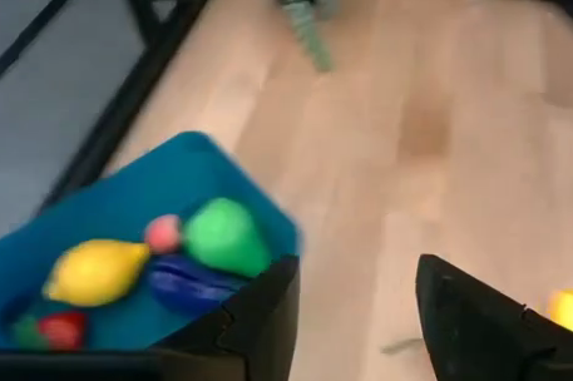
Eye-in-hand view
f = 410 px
the blue tupperware seen at (x=107, y=216) side-to-side offset (cm; use signs: + is left): +16.0
the blue tupperware seen at (x=107, y=216) camera depth (cm): 27.9
